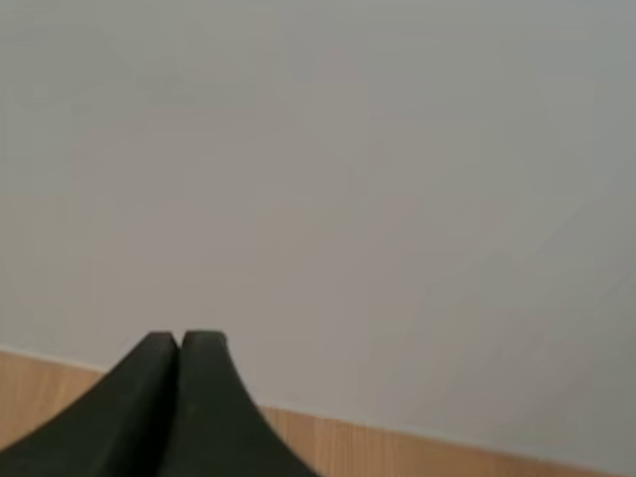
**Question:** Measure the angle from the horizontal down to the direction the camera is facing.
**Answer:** 36°

